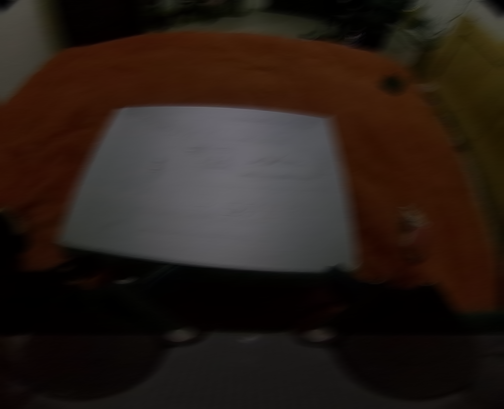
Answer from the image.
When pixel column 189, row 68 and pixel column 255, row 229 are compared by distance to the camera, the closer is pixel column 255, row 229.
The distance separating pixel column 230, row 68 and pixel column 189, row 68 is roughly 8 centimetres.
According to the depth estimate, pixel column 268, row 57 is 40 centimetres from the camera.
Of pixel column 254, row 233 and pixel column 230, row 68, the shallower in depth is pixel column 254, row 233.
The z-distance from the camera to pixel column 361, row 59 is 45 centimetres.
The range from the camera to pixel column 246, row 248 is 15 centimetres.
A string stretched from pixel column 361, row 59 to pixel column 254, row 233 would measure 57 centimetres.
